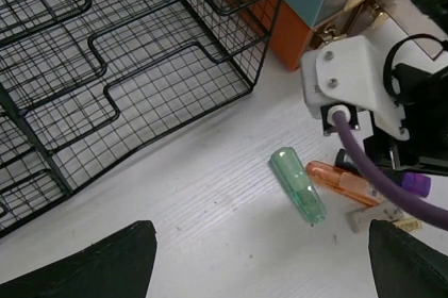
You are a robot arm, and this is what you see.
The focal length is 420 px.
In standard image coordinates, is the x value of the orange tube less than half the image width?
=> No.
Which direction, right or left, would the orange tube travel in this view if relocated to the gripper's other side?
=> Left.
